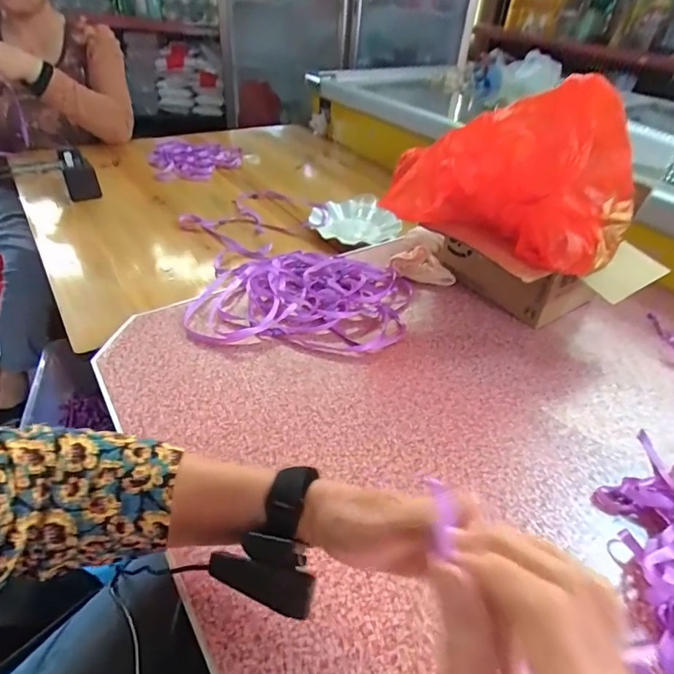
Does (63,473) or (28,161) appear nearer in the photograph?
(63,473)

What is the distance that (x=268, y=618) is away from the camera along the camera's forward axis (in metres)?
0.34

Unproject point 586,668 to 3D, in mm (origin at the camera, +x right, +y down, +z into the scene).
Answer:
(80, 106, 141)

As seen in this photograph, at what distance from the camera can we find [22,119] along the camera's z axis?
119.0 cm

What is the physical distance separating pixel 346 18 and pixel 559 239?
1426 millimetres

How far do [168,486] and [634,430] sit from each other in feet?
1.62

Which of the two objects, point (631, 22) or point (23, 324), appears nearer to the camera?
point (23, 324)

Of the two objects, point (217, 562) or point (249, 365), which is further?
point (249, 365)

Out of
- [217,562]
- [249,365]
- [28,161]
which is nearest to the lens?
[217,562]

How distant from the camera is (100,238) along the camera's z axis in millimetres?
941

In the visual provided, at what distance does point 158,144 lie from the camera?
3.844ft

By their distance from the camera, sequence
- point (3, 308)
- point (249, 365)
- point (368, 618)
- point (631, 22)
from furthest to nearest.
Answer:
point (631, 22) > point (3, 308) > point (249, 365) > point (368, 618)

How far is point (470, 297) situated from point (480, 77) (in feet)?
3.18

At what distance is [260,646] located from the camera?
32.4 centimetres

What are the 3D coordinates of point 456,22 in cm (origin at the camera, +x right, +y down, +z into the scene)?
(47.1, -124.0, 174.9)

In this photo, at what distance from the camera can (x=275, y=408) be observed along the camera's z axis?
49.8 cm

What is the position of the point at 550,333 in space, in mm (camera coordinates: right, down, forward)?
(303, -5, 629)

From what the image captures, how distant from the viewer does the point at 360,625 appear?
0.34 m

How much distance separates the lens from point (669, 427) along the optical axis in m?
0.51

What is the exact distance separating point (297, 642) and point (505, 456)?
0.881ft

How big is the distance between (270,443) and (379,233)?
0.55 m

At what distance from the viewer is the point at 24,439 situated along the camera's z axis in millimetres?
307

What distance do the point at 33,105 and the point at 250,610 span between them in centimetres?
136.2
